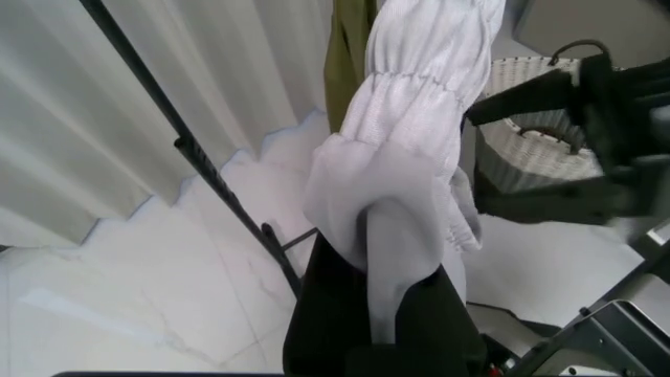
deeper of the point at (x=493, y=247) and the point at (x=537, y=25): the point at (x=537, y=25)
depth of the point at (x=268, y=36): 119 cm
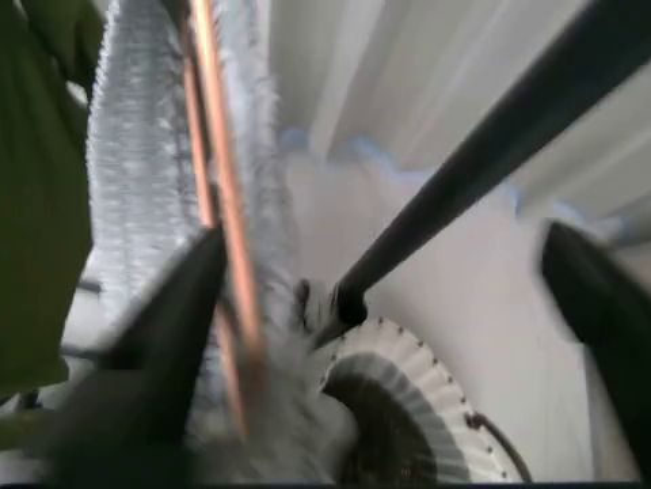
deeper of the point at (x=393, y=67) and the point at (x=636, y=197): the point at (x=636, y=197)
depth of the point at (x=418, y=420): 82 cm
